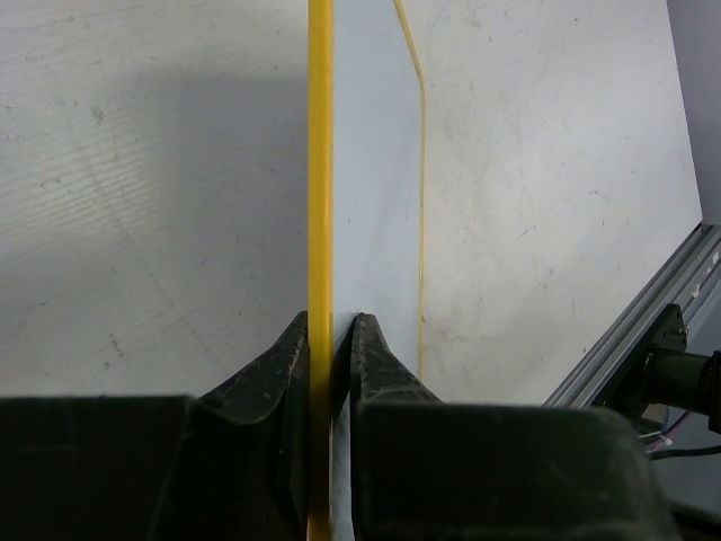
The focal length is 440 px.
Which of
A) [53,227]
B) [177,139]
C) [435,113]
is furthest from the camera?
[435,113]

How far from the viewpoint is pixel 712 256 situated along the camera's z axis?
0.621 metres

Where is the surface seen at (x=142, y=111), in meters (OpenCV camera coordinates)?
(-0.102, -0.080, 0.214)

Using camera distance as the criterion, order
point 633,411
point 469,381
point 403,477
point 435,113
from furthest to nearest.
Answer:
1. point 633,411
2. point 469,381
3. point 435,113
4. point 403,477

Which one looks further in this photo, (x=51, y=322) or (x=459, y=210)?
(x=459, y=210)

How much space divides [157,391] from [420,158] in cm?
21.8

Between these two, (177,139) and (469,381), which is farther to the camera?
(469,381)

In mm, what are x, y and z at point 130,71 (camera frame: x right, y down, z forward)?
(-106, -97, 210)

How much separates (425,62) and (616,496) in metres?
0.322

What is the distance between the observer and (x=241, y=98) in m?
0.240

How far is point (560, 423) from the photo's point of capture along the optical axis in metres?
0.039

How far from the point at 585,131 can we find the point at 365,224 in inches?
14.17

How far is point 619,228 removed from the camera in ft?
1.540

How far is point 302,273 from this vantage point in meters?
0.267

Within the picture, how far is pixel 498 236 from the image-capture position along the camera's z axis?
363 mm

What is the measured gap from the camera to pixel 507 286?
37.3 cm

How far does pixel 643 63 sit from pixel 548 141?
0.202 m

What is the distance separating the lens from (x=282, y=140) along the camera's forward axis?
0.835ft

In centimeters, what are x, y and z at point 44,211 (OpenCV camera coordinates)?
(-13.7, -2.8, 19.5)

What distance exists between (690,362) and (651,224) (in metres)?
0.158

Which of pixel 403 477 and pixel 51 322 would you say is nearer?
pixel 403 477

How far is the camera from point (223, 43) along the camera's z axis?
0.233 metres

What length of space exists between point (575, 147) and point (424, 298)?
230mm
